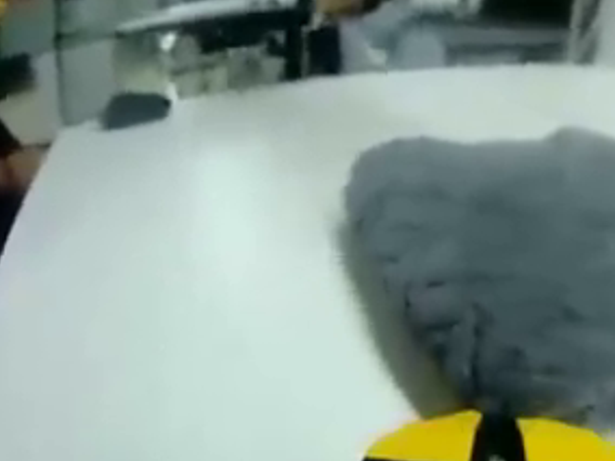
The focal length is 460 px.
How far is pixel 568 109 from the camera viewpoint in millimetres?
508

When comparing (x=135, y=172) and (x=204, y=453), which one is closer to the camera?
(x=204, y=453)

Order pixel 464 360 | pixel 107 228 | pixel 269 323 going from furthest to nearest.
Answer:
pixel 107 228 → pixel 269 323 → pixel 464 360

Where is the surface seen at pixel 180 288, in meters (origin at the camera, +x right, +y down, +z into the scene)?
(-0.068, 0.030, 0.235)

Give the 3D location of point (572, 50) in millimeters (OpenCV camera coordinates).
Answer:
(1555, -1125, 2313)

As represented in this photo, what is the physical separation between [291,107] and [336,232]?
0.320 metres

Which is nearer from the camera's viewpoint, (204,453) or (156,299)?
(204,453)

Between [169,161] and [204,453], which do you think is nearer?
[204,453]

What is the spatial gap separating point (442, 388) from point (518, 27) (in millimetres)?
2698

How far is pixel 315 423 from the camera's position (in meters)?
0.154

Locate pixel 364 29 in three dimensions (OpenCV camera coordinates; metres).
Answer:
(0.264, -1.122, 2.410)

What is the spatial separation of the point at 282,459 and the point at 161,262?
14.9 cm

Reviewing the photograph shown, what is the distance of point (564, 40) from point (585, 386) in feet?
9.614

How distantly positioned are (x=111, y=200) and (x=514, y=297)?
30.8cm

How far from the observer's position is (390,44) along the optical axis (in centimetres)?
230.6

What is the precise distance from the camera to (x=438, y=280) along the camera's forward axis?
0.525ft

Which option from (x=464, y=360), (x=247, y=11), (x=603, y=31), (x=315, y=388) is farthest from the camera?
(x=603, y=31)

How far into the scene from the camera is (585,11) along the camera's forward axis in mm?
2147

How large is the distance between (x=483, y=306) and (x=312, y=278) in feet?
0.354

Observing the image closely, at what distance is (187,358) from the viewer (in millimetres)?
190

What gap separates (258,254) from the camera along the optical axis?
0.259 m

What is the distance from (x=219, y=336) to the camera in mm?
200

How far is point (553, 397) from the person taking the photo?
0.105 m
